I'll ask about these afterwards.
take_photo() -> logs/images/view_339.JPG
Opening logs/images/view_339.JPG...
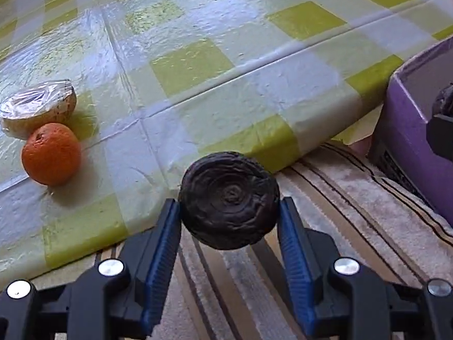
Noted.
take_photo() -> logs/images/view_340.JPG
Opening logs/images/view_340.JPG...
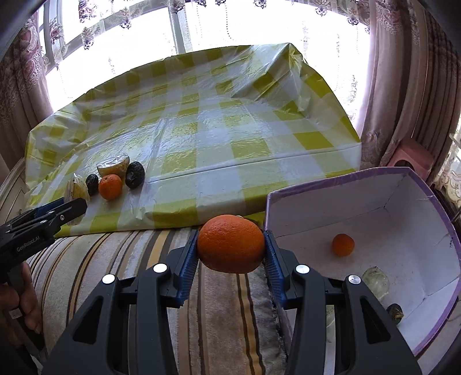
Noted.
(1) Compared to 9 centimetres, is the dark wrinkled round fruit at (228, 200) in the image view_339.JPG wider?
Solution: No
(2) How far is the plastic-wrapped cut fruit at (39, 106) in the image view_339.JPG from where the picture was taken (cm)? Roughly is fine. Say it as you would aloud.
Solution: Nineteen centimetres
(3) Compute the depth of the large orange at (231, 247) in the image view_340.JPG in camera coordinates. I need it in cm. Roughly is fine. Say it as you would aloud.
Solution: Ten centimetres
